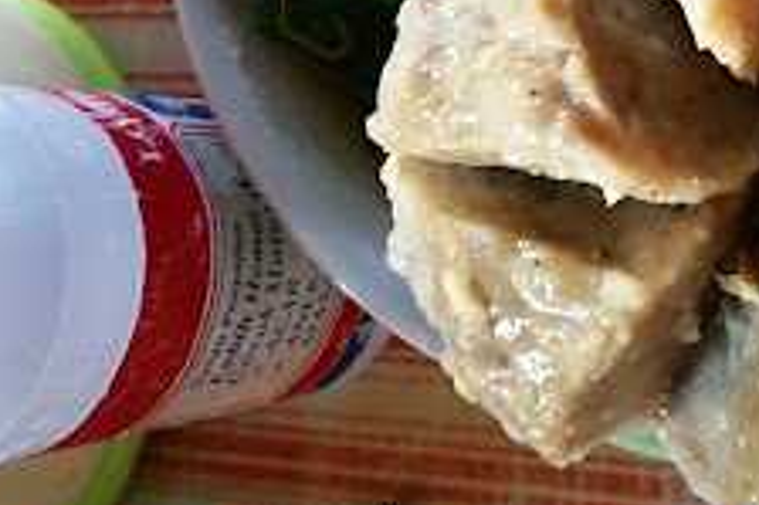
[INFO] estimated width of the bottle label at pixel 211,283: 52 mm
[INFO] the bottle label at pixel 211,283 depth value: 423 mm
